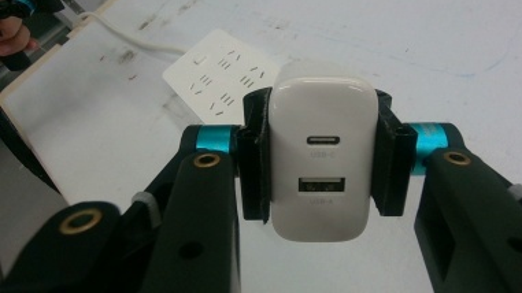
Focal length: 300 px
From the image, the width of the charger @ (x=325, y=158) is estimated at 3.3 centimeters.
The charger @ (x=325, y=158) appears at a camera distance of 9.6 centimeters.
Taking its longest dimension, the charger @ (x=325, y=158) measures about 6.1 centimeters.
